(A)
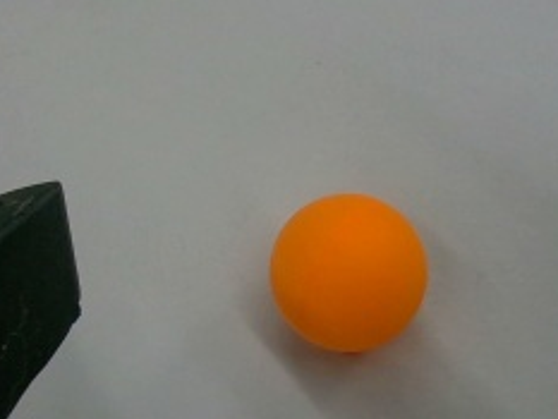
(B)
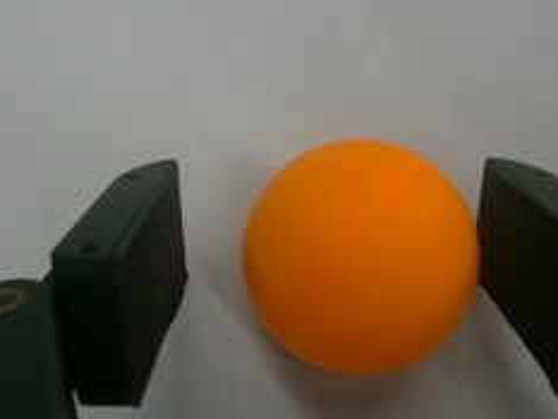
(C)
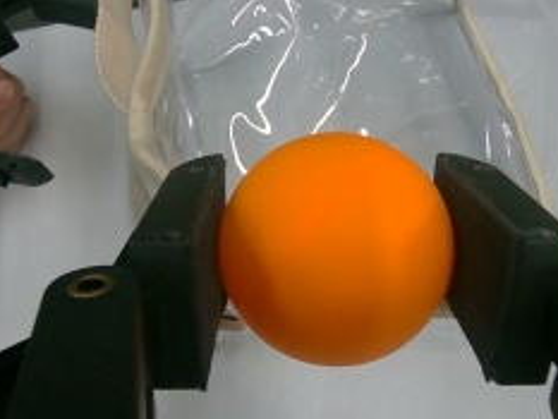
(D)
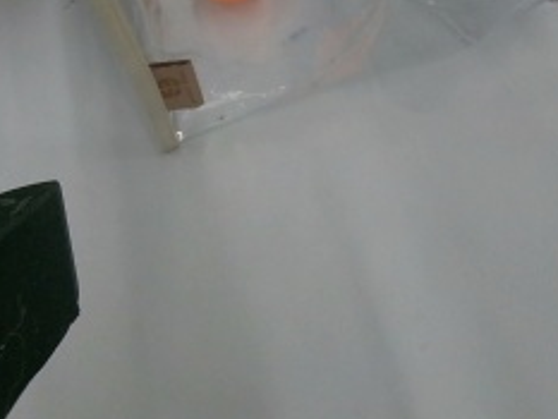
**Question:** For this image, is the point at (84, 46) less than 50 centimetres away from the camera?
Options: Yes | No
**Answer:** Yes

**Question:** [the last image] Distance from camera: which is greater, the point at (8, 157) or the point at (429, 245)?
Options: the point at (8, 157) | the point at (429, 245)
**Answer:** the point at (8, 157)

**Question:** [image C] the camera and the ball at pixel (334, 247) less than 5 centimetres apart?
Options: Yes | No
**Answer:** No

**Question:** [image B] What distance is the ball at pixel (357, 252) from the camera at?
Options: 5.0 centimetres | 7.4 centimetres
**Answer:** 7.4 centimetres

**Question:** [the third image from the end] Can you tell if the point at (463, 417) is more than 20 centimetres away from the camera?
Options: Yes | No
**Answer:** No

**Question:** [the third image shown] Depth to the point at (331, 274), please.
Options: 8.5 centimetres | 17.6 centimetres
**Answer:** 8.5 centimetres

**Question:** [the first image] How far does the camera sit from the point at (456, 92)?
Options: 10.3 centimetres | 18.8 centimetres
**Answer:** 18.8 centimetres

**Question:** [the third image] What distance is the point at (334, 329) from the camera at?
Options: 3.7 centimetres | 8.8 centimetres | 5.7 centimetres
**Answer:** 8.8 centimetres

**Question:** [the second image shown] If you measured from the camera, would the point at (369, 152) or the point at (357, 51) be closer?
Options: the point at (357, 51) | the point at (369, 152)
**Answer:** the point at (369, 152)

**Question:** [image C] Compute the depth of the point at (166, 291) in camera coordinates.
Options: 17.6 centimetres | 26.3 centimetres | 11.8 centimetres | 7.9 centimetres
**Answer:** 7.9 centimetres

